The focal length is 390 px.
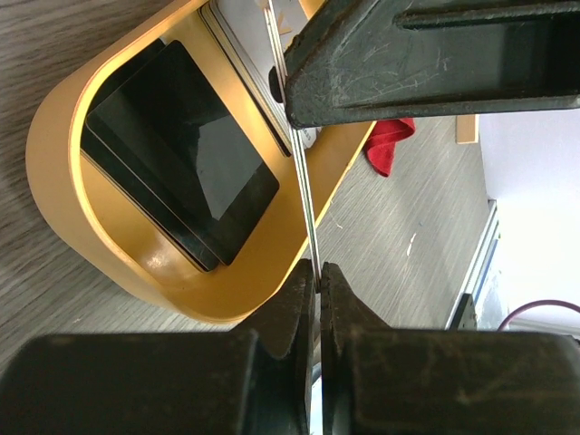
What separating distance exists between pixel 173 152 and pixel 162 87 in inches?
0.99

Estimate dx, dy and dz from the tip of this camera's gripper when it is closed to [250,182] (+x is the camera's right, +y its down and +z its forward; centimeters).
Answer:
(-2.9, -3.6, 4.6)

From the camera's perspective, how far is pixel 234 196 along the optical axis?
18.7 centimetres

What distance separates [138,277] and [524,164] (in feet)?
2.009

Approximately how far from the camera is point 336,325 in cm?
8.1

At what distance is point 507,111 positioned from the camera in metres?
0.099

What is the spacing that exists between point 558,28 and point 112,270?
14.6cm

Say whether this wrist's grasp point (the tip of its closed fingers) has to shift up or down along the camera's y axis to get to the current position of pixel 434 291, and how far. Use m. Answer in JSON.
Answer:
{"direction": "down", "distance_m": 0.064}

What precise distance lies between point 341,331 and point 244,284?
9.7 centimetres

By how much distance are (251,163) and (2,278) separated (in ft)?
0.353

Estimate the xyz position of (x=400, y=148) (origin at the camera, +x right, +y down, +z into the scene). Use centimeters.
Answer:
(9.9, -6.2, 34.5)

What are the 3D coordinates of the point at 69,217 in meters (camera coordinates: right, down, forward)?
(-0.061, 0.000, 0.114)

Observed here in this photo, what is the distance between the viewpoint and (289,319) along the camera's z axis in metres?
0.086

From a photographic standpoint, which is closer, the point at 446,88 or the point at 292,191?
the point at 446,88

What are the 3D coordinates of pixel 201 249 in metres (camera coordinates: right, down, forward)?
(-0.038, 0.014, 0.174)

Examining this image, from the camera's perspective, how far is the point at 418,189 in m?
0.380

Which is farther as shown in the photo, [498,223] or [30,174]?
[498,223]

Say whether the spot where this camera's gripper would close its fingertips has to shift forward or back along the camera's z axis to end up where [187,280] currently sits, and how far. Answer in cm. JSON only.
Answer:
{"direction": "forward", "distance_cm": 2.2}

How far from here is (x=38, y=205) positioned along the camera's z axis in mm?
127

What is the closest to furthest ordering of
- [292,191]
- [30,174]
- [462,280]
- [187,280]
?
[30,174]
[187,280]
[292,191]
[462,280]

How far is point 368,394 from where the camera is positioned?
30 mm

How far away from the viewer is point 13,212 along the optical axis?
13.1 centimetres

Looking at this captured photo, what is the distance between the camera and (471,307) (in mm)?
509

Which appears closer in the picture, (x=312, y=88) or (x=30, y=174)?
(x=312, y=88)

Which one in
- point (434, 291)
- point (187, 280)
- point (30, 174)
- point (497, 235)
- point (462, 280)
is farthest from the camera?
point (497, 235)

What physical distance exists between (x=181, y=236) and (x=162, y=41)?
0.078 metres

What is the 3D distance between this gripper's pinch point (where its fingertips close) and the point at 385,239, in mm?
195
